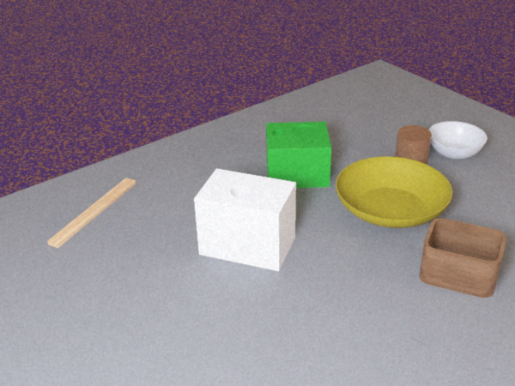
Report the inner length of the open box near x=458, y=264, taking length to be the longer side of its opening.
approximately 7.3 centimetres
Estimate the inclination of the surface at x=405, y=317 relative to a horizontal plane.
approximately 0°
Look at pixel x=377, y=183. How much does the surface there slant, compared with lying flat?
approximately 32°
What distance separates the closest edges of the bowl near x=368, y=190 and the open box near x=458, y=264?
approximately 1.7 centimetres
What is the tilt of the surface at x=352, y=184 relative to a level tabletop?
approximately 40°
